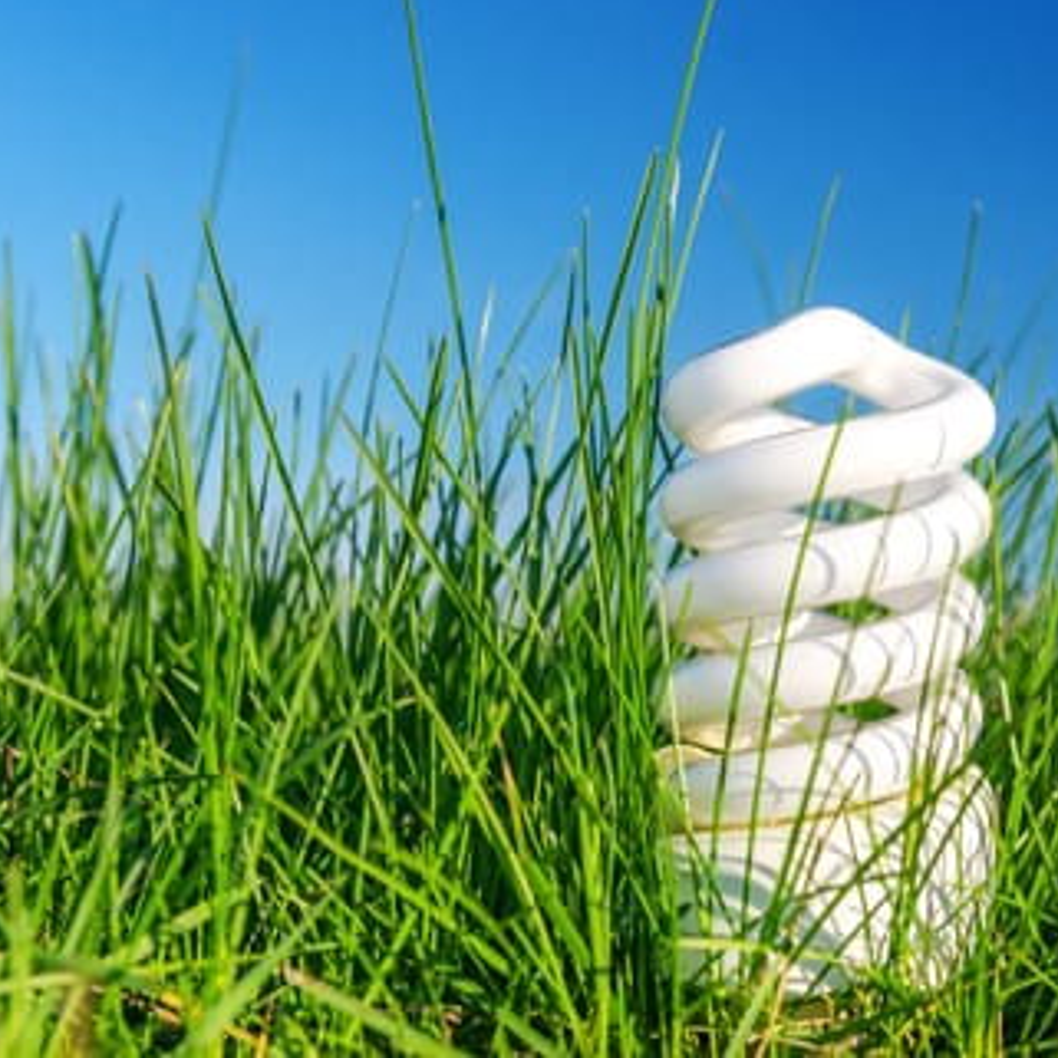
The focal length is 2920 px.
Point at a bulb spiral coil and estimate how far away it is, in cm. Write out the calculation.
Location: (828, 660)
Edge pixels: (822, 311), (828, 983)
Size in the image = √((828 - 822)² + (983 - 311)²) = 672 px
Real size ≈ 10.6 cm
Distance = focal length × real size / size in the image = 2920 × 10.6 / 672 = 46.1 cm
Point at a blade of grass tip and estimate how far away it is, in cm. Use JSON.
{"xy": [440, 192], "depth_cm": 43.2}
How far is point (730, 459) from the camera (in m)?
0.459
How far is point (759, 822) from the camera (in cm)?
46.2
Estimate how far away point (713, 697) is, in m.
0.462
